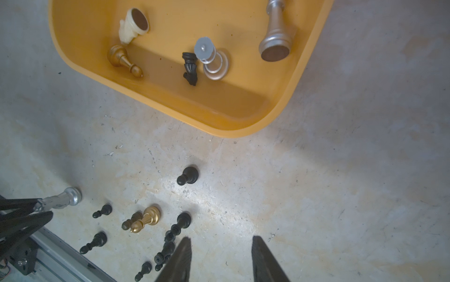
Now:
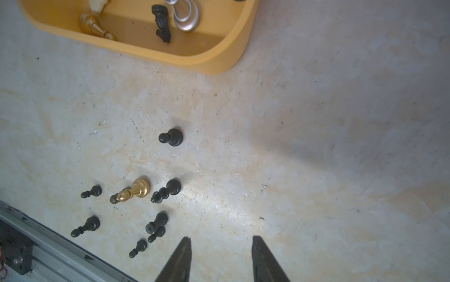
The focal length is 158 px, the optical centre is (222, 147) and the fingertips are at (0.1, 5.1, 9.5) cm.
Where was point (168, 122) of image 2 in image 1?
[185, 159]
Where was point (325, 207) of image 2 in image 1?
[328, 264]
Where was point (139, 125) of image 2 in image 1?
[156, 156]
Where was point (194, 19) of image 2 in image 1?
[223, 71]
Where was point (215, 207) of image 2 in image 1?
[222, 246]
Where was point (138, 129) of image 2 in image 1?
[154, 160]
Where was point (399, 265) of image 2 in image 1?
out of view
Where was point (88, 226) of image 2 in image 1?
[96, 242]
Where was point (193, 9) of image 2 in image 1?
[223, 63]
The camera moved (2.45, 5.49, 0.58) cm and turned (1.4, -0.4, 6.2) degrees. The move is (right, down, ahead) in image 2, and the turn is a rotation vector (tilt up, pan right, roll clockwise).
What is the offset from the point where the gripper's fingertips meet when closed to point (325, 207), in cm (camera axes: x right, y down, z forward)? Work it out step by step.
In image 1: (328, 264)
Lens distortion: small, but non-square pixels can throw off triangulation
Depth by eye ~ 17.1 cm
Right of the camera ~ 11.2 cm
Down from the camera ~ 6.1 cm
From the fingertips = (right, down, depth) - fingertips = (11.2, 6.1, 17.1) - (0.1, 5.1, 9.5) = (11.1, 1.0, 7.6) cm
Is that point where the fingertips would close? no
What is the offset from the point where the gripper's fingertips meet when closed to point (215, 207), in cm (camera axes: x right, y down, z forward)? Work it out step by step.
In image 1: (222, 246)
Lens distortion: small, but non-square pixels can throw off triangulation
Depth by eye ~ 20.2 cm
Right of the camera ~ -0.8 cm
Down from the camera ~ 7.2 cm
From the fingertips = (right, down, depth) - fingertips = (-0.8, 7.2, 20.2) - (0.1, 5.1, 9.5) = (-0.9, 2.1, 10.7) cm
Is that point where the fingertips would close? no
